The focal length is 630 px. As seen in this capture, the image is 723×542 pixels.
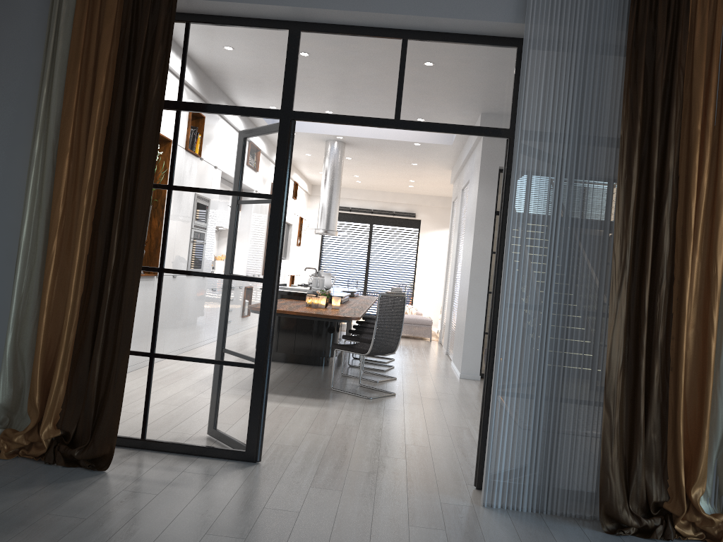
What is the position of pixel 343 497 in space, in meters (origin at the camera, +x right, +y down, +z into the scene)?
(-0.10, 1.30, 3.34)

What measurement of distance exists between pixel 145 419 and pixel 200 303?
780 millimetres

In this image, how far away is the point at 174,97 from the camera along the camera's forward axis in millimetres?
3885

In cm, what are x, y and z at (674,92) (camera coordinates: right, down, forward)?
(169, -88, 338)

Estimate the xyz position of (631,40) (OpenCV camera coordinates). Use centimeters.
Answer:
(146, -115, 338)

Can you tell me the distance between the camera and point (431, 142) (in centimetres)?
996

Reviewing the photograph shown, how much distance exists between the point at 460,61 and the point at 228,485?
9.12 feet

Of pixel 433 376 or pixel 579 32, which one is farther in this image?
pixel 433 376

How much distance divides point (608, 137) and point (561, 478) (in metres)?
1.89

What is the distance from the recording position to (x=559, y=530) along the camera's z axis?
10.5 ft

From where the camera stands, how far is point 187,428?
3811mm

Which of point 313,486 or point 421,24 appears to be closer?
point 313,486

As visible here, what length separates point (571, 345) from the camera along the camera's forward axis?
3.44 metres

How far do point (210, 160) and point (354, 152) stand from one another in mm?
7621

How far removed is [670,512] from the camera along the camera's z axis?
10.8ft

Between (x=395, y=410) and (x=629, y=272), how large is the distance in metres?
2.88

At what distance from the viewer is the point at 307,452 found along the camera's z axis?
13.5 ft

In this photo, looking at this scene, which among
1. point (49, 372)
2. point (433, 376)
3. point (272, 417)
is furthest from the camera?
point (433, 376)

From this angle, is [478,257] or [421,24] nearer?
[421,24]

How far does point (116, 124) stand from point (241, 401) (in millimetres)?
1777

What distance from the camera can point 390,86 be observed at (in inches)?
150

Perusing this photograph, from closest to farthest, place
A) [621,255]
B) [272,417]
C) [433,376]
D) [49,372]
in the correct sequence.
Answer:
[621,255] → [49,372] → [272,417] → [433,376]

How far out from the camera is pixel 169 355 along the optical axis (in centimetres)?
383
